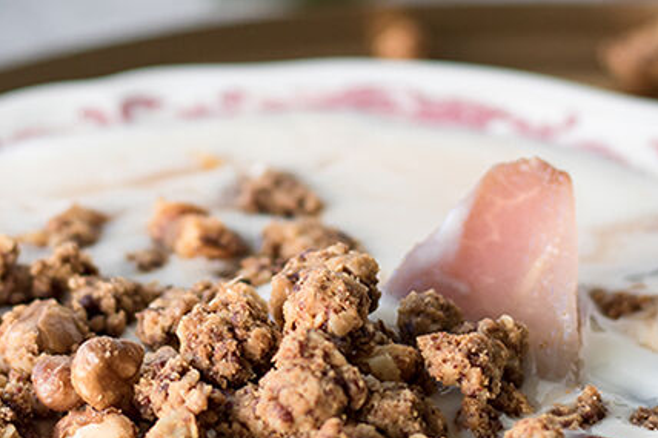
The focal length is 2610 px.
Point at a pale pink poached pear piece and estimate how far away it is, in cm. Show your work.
Pixel: (509, 258)
Edges: (475, 186), (566, 375)
Span in the image = √((566 − 475)² + (375 − 186)²) = 210 px
Physical span ≈ 3.2 cm
Distance from the camera = focal length × physical span ÷ span in the image = 2610 × 3.2 ÷ 210 = 39.8 cm
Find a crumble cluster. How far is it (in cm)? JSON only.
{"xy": [283, 437], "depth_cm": 36.6}
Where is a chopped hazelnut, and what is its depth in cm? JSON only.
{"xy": [37, 334], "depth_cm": 38.9}
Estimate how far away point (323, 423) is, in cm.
36.4
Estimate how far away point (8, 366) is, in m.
0.390
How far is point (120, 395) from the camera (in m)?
0.379
